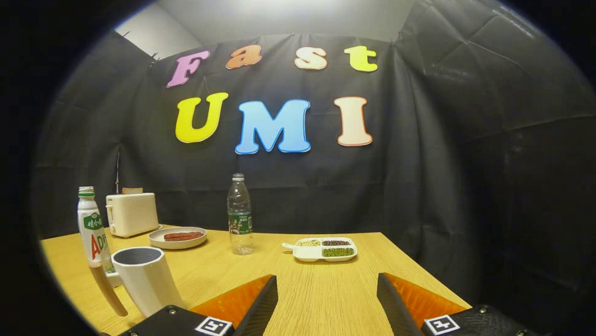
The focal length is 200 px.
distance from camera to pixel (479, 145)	42.4 centimetres
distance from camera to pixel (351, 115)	89.9 centimetres
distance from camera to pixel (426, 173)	70.3 centimetres
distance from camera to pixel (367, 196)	83.6 centimetres
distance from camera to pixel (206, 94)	97.2 centimetres
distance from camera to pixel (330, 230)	83.0 centimetres
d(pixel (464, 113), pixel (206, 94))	117.5 centimetres
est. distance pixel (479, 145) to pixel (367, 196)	53.4 centimetres
